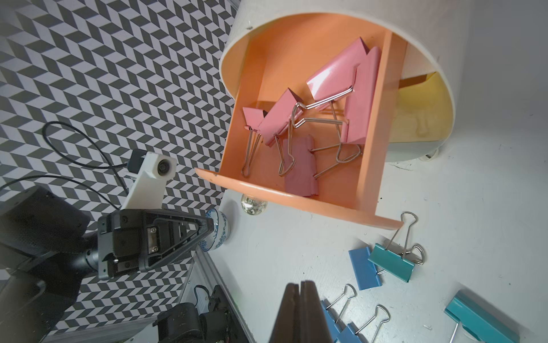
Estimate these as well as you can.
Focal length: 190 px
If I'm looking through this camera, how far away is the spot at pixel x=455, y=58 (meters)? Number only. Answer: 0.122
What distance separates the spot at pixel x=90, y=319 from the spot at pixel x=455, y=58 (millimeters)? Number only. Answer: 946
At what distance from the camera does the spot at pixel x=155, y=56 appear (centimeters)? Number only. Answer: 49.3
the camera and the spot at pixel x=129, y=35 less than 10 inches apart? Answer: No
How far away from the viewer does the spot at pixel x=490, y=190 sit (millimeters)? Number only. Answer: 208
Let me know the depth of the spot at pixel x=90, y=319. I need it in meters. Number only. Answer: 0.575
